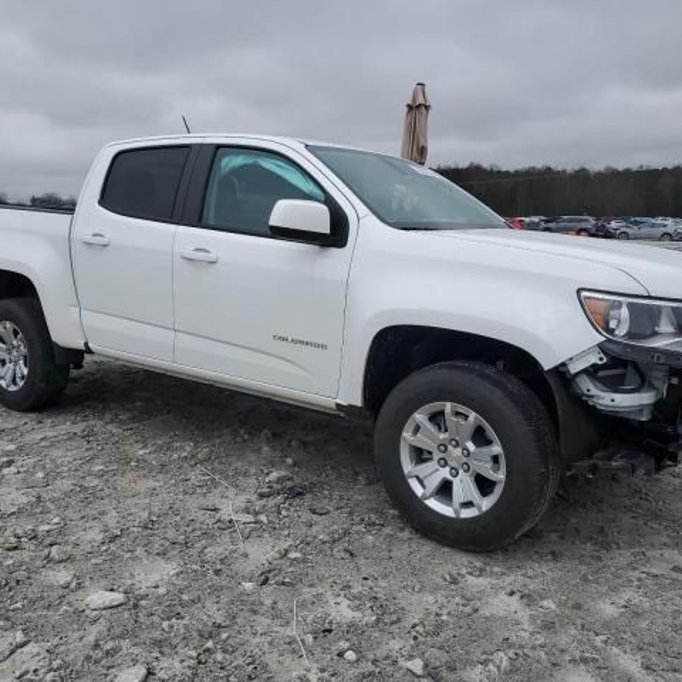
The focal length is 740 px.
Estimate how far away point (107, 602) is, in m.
2.766
